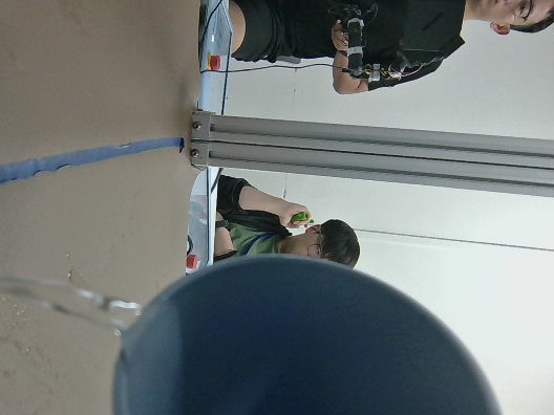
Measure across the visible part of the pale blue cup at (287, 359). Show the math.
Physical size ~ 10.5 cm
Edges: (118, 359), (473, 359)
Size in the image = 473 - 118 = 355 px
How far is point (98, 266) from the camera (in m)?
0.369
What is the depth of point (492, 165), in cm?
52.6
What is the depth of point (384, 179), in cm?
54.6
